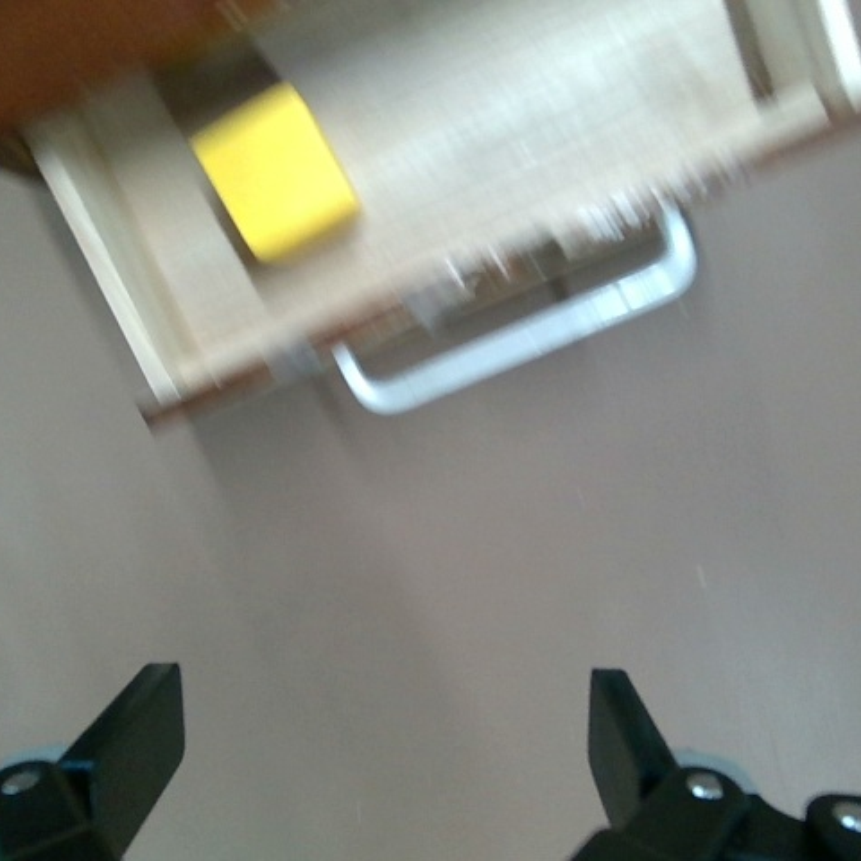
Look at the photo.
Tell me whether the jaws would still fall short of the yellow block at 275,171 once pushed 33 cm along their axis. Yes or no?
No
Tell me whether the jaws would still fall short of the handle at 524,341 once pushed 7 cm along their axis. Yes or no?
Yes
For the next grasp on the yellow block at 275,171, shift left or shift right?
Left
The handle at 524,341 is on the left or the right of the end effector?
Right
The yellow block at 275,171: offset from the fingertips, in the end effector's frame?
Left by 5.5 cm, then up by 15.3 cm, then forward by 14.1 cm
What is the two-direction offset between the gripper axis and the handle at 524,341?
Right by 5.1 cm, then up by 8.3 cm
